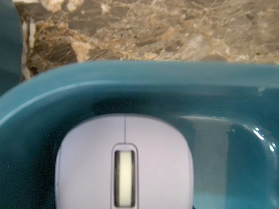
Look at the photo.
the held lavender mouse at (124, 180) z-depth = 6.1cm
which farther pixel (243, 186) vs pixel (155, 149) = pixel (243, 186)
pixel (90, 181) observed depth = 6.0cm
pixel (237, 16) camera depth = 11.5cm
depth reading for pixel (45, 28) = 10.4cm
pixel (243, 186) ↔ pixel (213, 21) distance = 10.0cm
